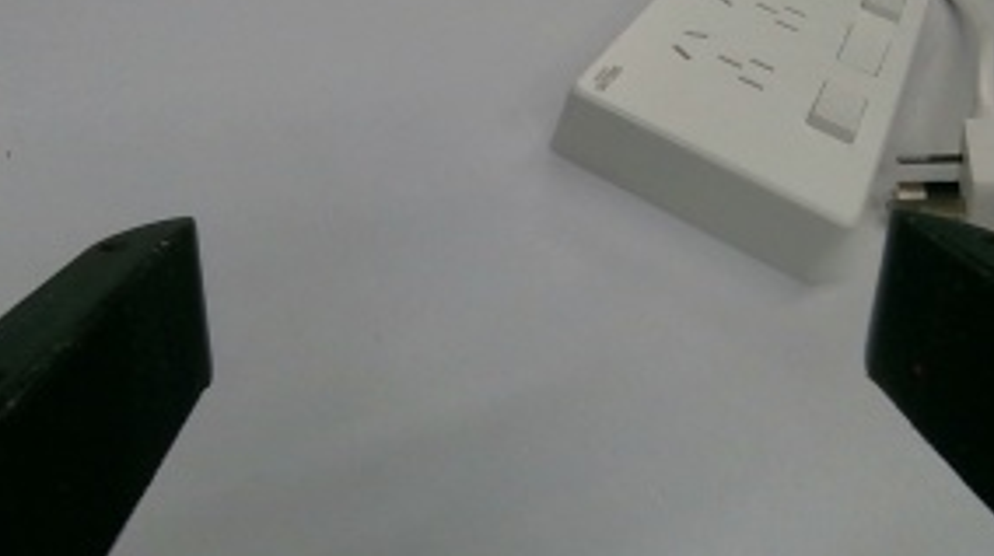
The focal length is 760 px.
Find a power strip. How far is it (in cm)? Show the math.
Position in the image: (729, 113)
Opposite edges: (650, 3), (891, 124)
Size in the image = sqrt((891 - 650)**2 + (124 - 3)**2) = 270 px
Actual size ~ 8.4 cm
Depth = focal length * actual size / size in the image = 760 * 8.4 / 270 = 23.6 cm
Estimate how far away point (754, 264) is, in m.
0.21
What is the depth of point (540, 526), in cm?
15.5
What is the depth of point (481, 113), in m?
0.24
